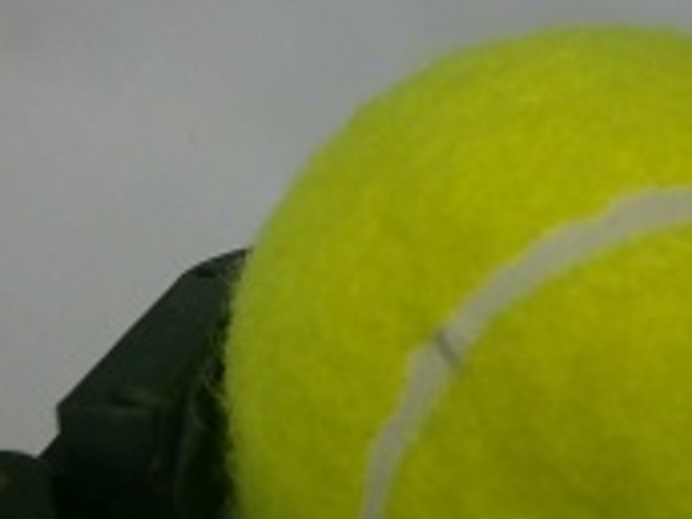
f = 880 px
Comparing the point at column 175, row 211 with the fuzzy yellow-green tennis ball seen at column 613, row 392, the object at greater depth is the point at column 175, row 211.
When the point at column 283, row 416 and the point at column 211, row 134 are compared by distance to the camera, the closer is the point at column 283, row 416.
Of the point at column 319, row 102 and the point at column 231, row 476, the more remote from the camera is the point at column 319, row 102.
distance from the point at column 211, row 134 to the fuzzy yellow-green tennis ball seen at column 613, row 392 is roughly 20 cm
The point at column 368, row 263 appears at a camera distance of 6 cm.
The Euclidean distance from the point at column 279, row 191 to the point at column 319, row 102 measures 3 cm.
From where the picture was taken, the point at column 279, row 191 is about 23 cm away.
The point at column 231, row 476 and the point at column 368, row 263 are 3 cm apart.
